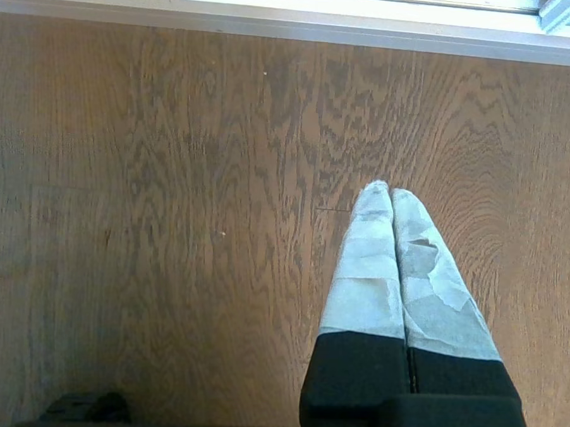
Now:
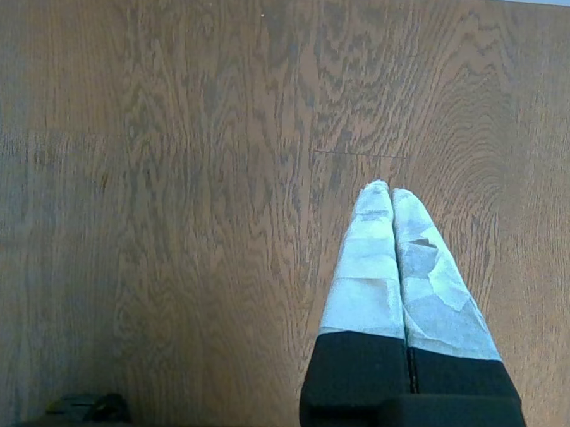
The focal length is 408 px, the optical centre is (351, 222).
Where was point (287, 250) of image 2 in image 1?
[288, 306]
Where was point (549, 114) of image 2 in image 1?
[550, 172]
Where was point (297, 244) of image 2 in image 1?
[298, 300]
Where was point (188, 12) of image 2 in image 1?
[191, 70]
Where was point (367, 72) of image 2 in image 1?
[369, 131]
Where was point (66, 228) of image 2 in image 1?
[68, 283]
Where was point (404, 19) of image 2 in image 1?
[406, 79]
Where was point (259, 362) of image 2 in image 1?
[259, 415]
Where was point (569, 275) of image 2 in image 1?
[568, 331]
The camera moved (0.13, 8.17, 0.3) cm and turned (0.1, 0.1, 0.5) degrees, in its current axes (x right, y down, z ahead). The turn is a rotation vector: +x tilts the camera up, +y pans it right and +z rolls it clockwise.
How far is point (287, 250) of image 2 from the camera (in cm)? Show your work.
Same point in image 1: (288, 306)
Lens distortion: small
Corrected for the turn = (288, 306) rotated by (-0.1, -0.1, -0.5) degrees = (288, 307)
Shift in y = 307 - 250 = 57 px
Pixels from centre = 307 - 222 = 85 px
Depth = (focal length * move down - pixels from centre * move ahead) / shift = (408 * 8.17 - 85 * 0.3) / 57 = (3333.36 - 25.5) / 57 = 3307.86 / 57 = 58.0 cm
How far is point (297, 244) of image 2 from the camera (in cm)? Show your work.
Same point in image 1: (298, 300)
Lens distortion: small
Corrected for the turn = (298, 300) rotated by (-0.1, -0.1, -0.5) degrees = (298, 301)
Shift in y = 301 - 244 = 57 px
Pixels from centre = 301 - 222 = 79 px
Depth = (focal length * move down - pixels from centre * move ahead) / shift = (408 * 8.17 - 79 * 0.3) / 57 = (3333.36 - 23.7) / 57 = 3309.66 / 57 = 58.1 cm
